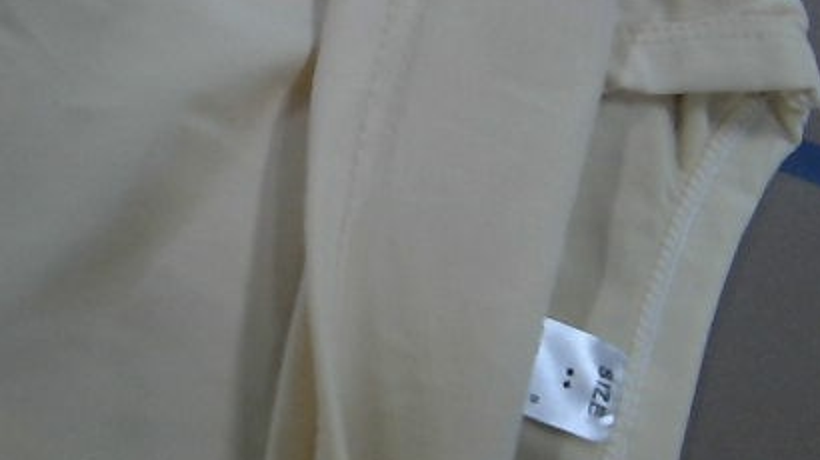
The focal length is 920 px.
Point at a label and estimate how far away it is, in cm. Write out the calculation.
Pixel: (577, 381)
Edges: (565, 430), (589, 334)
Size in pixels = sqrt((589 - 565)^2 + (430 - 334)^2) = 99 px
Real size: about 2.0 cm
Depth = focal length * real size / size in pixels = 920 * 2.0 / 99 = 18.6 cm
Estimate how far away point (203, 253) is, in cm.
18.0
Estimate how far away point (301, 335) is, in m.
0.18
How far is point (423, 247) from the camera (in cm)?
18.8
